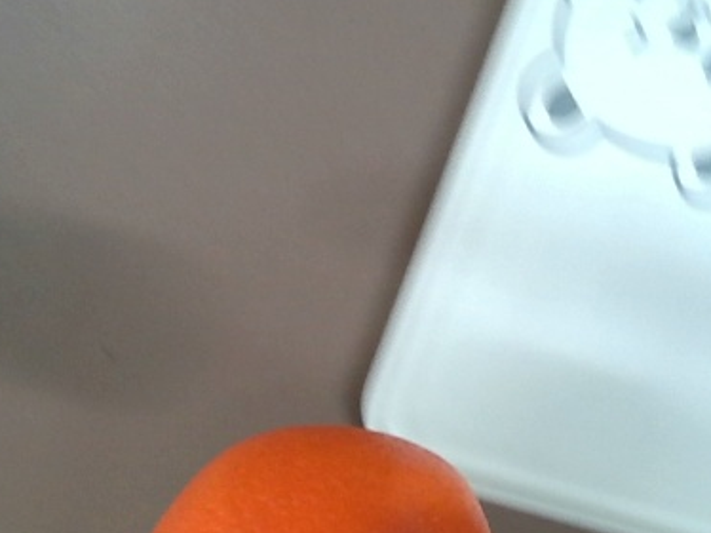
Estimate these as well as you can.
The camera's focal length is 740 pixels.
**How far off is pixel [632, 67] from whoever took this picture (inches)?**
That's 11.9 inches.

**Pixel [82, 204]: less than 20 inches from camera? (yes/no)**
yes

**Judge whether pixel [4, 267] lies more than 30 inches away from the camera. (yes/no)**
no

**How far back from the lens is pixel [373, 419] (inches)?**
Roughly 12.9 inches.

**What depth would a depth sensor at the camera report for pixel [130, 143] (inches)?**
The camera is 12.0 inches from pixel [130, 143].

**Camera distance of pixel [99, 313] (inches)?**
The camera is 12.6 inches from pixel [99, 313].

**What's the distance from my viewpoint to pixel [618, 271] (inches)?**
Estimated at 12.6 inches.

